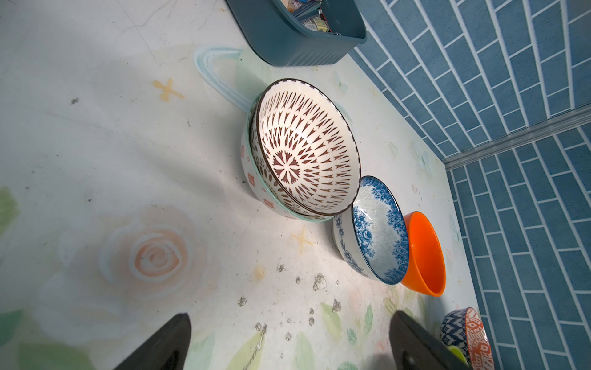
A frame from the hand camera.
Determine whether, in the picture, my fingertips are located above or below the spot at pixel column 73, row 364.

above

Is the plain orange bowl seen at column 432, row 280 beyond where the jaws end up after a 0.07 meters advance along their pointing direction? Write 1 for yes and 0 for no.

1

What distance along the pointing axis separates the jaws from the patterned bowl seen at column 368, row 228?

0.173 meters

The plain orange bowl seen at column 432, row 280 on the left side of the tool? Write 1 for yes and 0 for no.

0

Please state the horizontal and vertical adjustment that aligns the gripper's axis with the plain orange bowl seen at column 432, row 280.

right 0.210 meters, then down 0.150 meters

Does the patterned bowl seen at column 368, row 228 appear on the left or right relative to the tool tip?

right

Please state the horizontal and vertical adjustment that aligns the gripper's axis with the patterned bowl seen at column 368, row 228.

right 0.109 meters, then down 0.075 meters

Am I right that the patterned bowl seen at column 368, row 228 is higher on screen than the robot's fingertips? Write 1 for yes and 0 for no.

1

